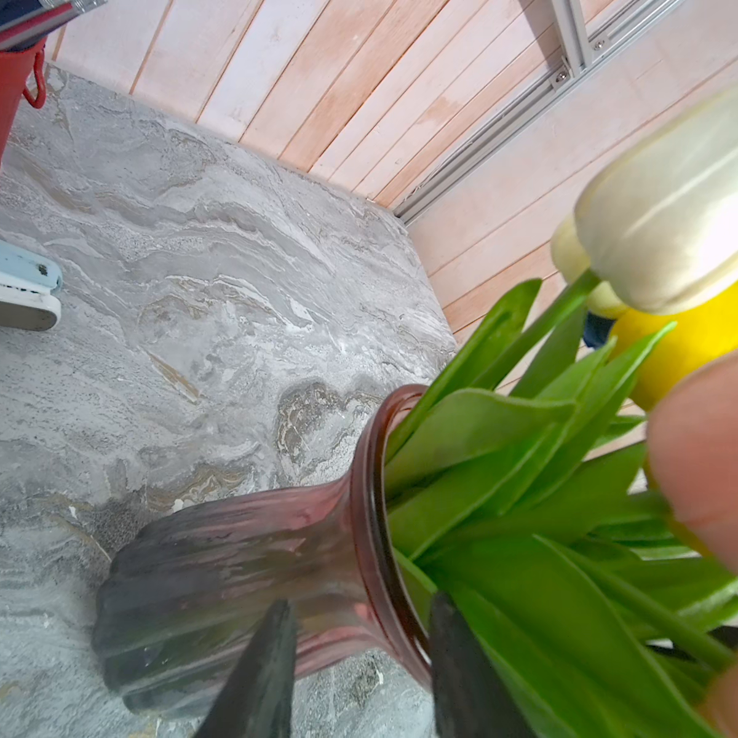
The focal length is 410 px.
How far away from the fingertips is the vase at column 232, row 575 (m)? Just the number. 0.103
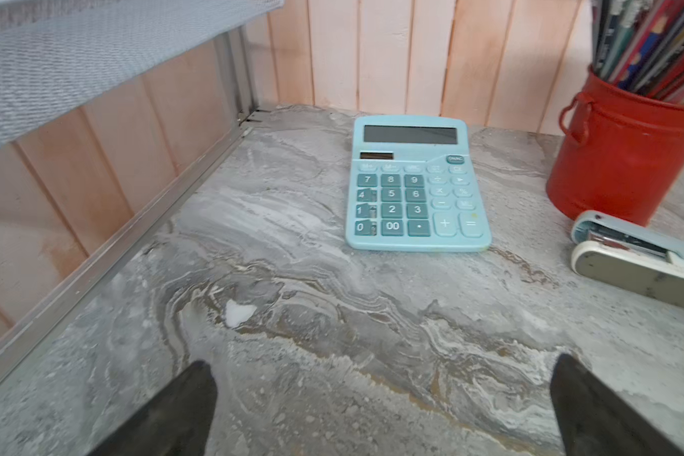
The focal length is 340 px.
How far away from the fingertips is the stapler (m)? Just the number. 0.230
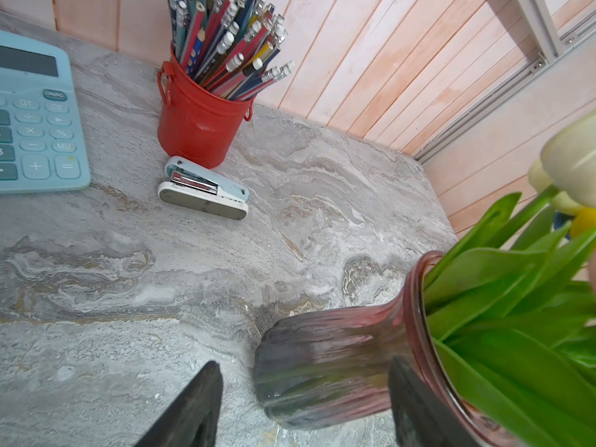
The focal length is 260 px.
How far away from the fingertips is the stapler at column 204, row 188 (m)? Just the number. 0.259
